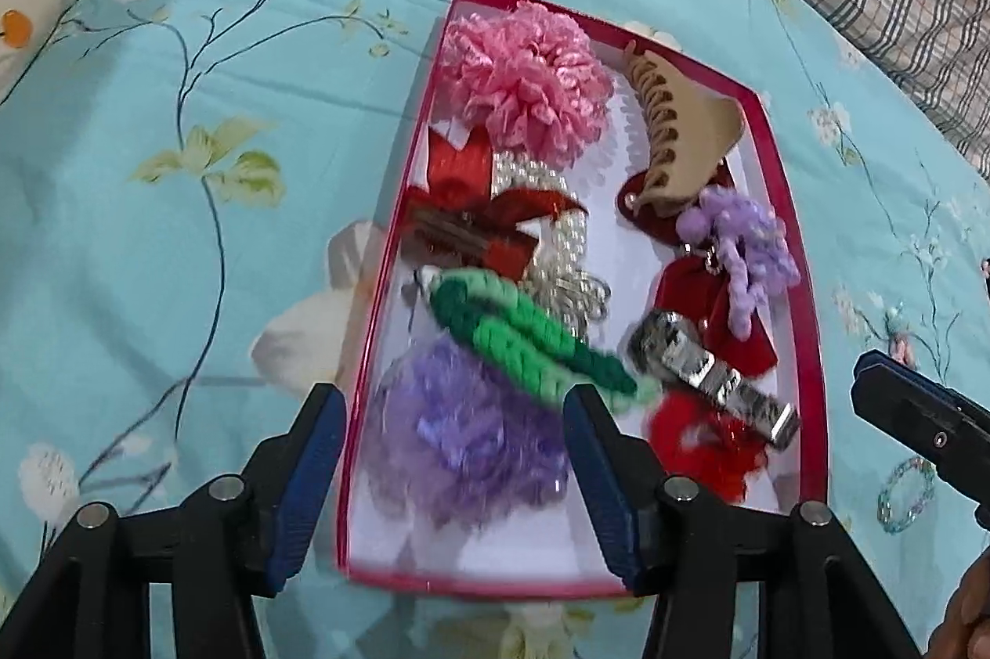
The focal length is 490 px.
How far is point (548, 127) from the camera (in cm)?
19.9
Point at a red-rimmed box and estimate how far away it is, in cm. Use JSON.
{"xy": [543, 552], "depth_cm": 15.2}
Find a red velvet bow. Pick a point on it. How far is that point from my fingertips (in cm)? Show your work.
Where the fingertips would meet: pixel (452, 395), depth ≈ 13.1 cm
Red velvet bow: pixel (460, 174), depth ≈ 16.9 cm
Forward = object depth − fingertip depth = 16.9 − 13.1 = 3.8 cm
Right of the fingertips ≈ 0.3 cm
Down from the fingertips ≈ -6.8 cm
Distance = √(forward² + right² + down²) = √(3.8² + 0.3² + (-6.8)²) = 7.8 cm
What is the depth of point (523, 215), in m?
0.17
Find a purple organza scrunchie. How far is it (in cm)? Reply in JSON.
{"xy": [460, 447], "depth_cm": 13.8}
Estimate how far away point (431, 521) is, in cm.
14.9
